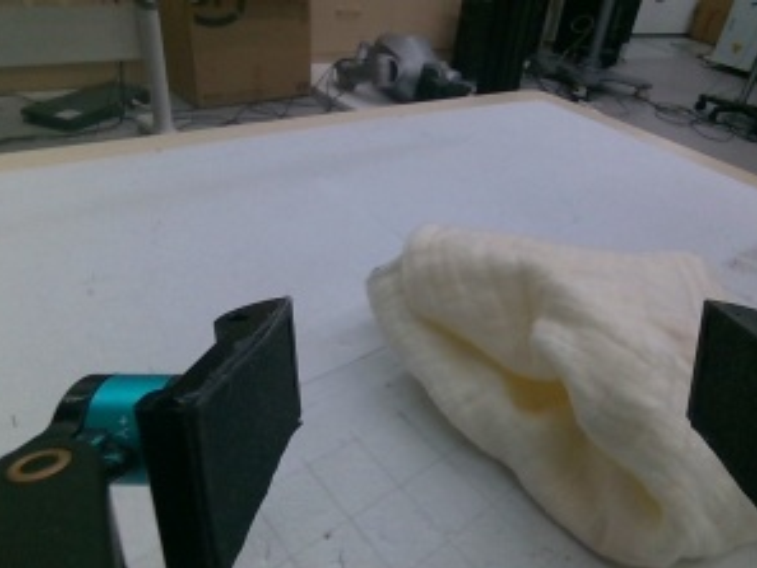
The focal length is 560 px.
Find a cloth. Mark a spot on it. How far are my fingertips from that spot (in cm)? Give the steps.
Where the fingertips would meet: pixel (488, 342), depth ≈ 11.4 cm
Cloth: pixel (541, 332), depth ≈ 16.8 cm
Ahead = object depth − fingertip depth = 16.8 − 11.4 = 5.4 cm
Right of the fingertips ≈ 2.1 cm
Down from the fingertips ≈ 0.1 cm
Distance = √(ahead² + right² + down²) = √(5.4² + 2.1² + 0.1²) = 5.8 cm
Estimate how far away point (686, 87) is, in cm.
388.8
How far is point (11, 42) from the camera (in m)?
1.424
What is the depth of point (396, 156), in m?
0.399
